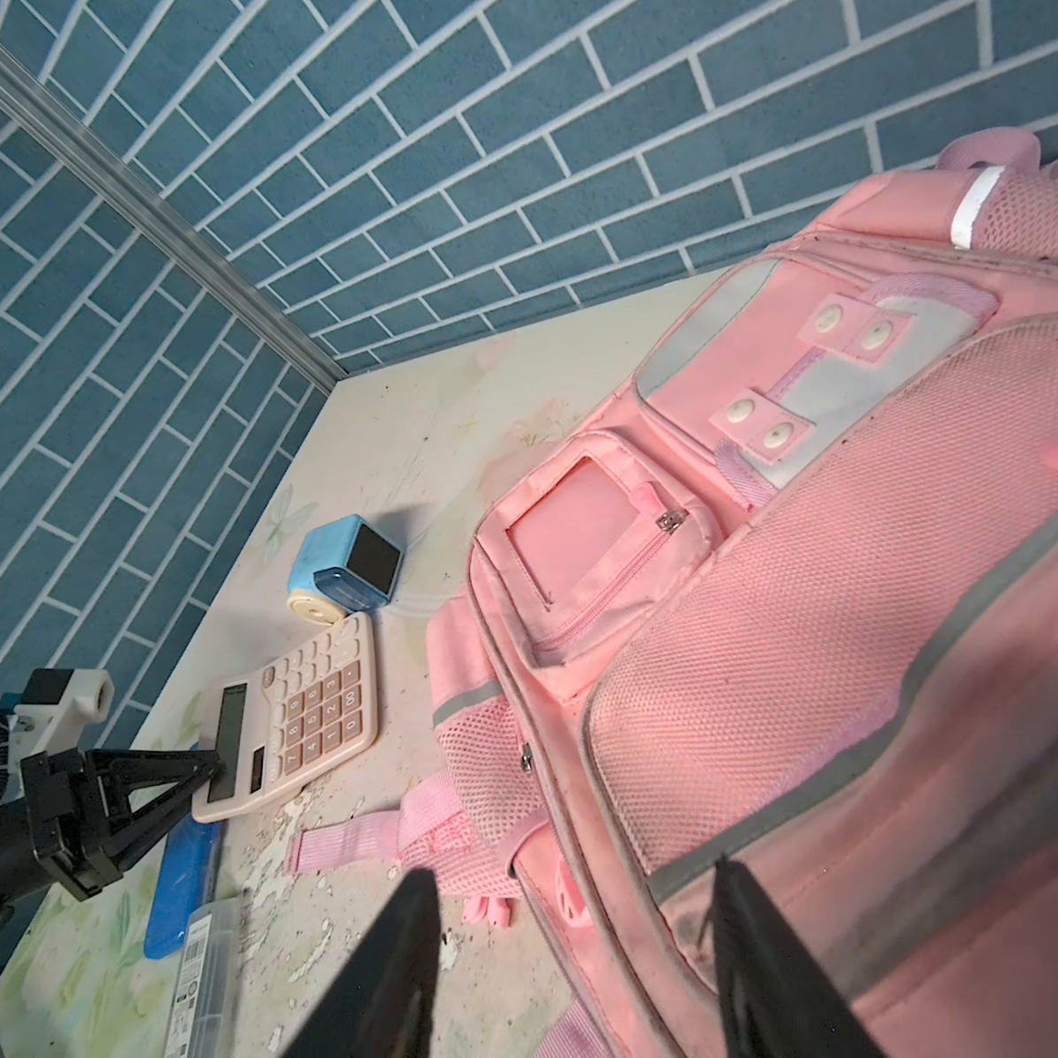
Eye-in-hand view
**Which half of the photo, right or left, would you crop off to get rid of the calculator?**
Left

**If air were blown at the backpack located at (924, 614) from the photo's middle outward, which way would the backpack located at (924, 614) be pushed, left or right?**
Right

